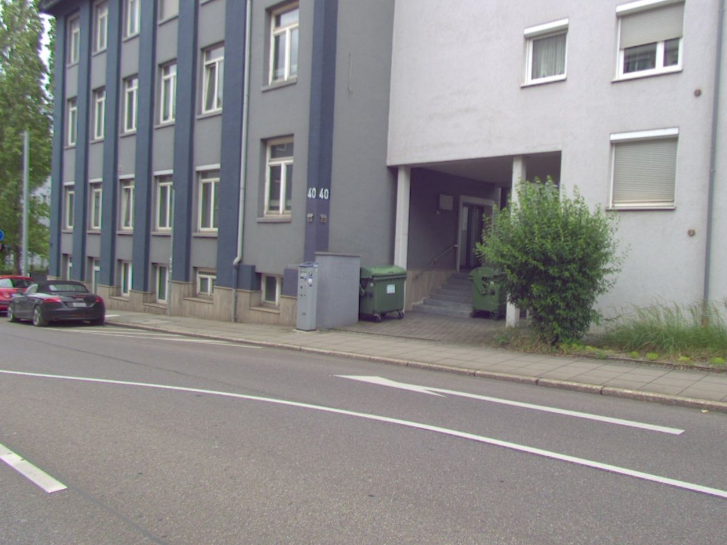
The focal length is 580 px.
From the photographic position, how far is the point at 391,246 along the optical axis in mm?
17288

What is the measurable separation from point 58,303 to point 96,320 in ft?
3.54

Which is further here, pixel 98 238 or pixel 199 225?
pixel 98 238

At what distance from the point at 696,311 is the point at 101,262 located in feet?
72.9

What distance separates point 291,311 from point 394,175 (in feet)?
16.5

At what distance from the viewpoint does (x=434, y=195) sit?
18.7 meters

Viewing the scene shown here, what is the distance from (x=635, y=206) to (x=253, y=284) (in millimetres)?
10560

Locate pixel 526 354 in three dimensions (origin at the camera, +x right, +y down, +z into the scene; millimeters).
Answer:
(2986, 1458, 10426)

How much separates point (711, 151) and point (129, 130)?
70.1 feet

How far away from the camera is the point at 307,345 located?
12.6m

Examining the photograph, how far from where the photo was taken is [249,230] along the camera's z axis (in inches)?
685

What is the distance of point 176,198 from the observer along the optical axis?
20166mm

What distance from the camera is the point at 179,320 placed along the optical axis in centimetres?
1910

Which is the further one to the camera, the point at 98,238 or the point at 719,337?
the point at 98,238

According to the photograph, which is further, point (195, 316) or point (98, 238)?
point (98, 238)

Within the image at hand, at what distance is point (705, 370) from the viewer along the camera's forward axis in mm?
8470

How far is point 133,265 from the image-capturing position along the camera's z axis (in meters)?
22.5

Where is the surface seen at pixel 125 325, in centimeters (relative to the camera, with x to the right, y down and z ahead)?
(-722, 156, 1820)

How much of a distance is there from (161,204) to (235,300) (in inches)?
262

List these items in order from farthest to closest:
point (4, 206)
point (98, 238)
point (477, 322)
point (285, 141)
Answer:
point (4, 206) > point (98, 238) > point (285, 141) > point (477, 322)

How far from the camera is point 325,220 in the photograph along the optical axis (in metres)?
15.2

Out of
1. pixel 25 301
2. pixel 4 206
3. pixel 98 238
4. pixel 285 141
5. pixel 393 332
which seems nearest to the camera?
pixel 393 332

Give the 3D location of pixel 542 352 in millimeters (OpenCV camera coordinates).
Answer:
(3310, 1431, 10517)
